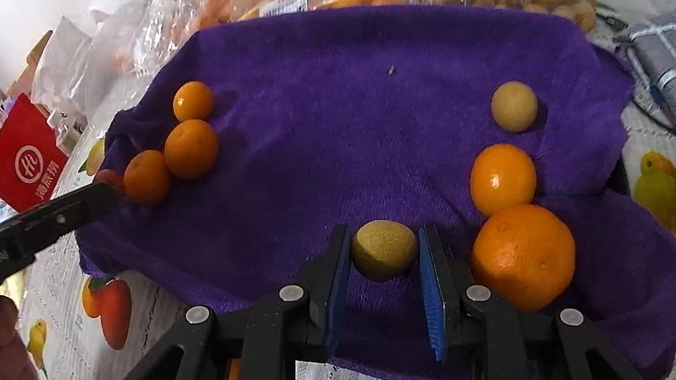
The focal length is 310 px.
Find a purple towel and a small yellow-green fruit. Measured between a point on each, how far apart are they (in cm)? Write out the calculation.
Purple towel: at (353, 95), depth ≈ 20.0 cm
Small yellow-green fruit: at (383, 249), depth ≈ 10.9 cm
Difference across the image ≈ 7.6 cm
Depth difference = 20.0 - 10.9 = 9.1 cm
Total distance = √(difference across the image² + depth difference²) = √(7.6² + 9.1²) = 11.9 cm
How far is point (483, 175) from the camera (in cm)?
12.9
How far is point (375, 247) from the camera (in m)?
0.110
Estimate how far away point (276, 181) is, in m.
0.170
